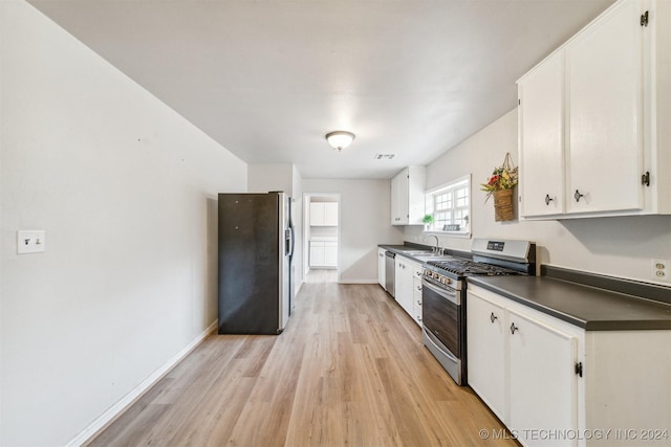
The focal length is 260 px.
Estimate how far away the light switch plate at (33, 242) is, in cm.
128.4
